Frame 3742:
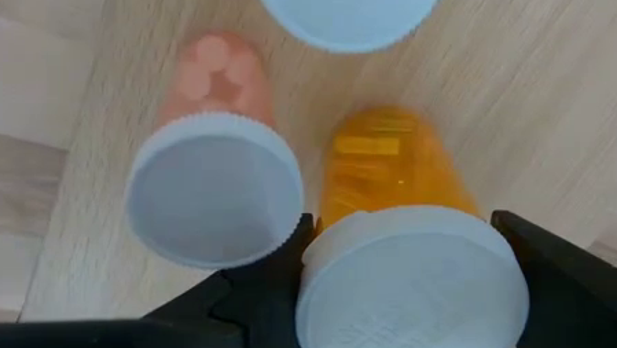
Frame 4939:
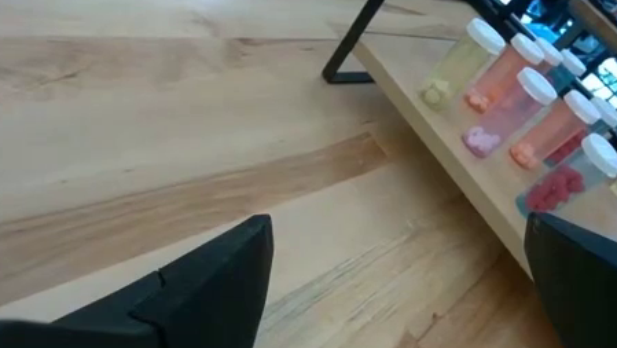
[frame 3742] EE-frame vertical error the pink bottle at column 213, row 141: 3.7 centimeters up.
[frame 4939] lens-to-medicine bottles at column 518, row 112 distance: 28.0 centimeters.
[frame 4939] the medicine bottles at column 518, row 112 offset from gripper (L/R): 9.0 centimeters to the right.
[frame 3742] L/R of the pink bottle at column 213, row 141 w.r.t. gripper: Left.
